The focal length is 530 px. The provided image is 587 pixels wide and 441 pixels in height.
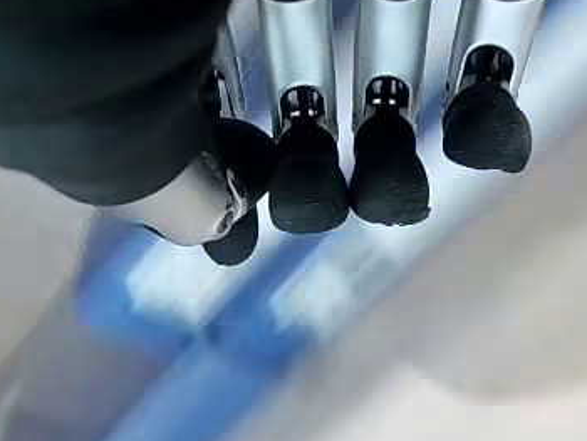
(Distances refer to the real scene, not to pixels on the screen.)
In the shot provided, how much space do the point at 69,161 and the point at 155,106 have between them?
0.01 m

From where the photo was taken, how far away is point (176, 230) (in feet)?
0.28

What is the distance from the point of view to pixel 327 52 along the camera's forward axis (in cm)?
11.5

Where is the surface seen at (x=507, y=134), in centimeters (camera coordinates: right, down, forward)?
(4.4, -1.8, 10.7)

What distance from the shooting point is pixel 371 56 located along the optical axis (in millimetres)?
114

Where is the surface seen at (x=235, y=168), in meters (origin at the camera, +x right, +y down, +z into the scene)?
(-0.010, -0.010, 0.095)

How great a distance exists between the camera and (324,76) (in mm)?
116

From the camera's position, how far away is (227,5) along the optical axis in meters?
0.06

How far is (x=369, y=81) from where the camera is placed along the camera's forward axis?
11.6 centimetres

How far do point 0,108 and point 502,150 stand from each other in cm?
9.3

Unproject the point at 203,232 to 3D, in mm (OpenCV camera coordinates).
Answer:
(-15, 2, 90)

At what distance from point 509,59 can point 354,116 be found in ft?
0.12

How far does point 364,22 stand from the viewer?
11.0 centimetres

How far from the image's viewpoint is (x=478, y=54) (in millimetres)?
115

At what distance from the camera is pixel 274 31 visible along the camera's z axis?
107 millimetres
